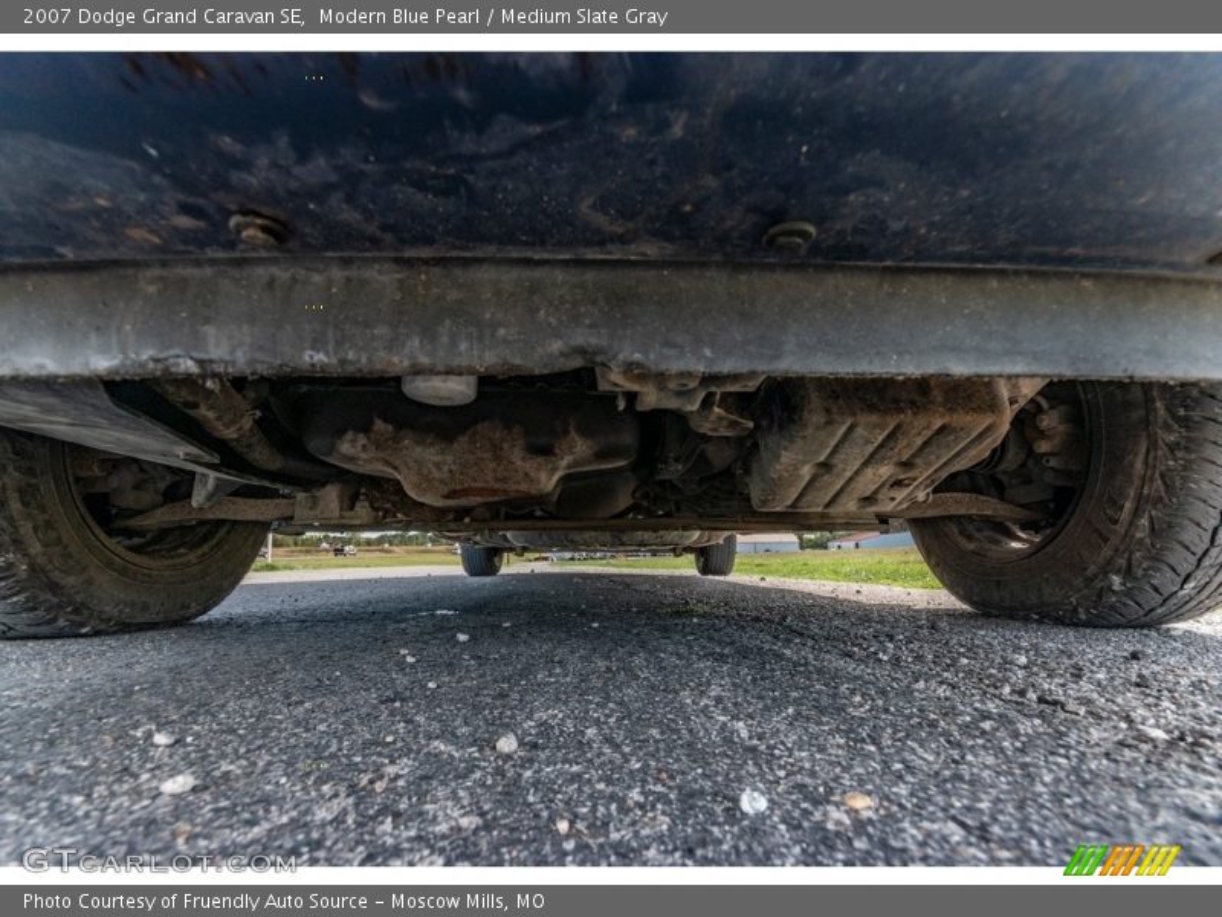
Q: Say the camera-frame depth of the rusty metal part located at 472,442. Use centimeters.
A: About 95.1 cm.
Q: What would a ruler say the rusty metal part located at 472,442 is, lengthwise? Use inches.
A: About 18.9 in.
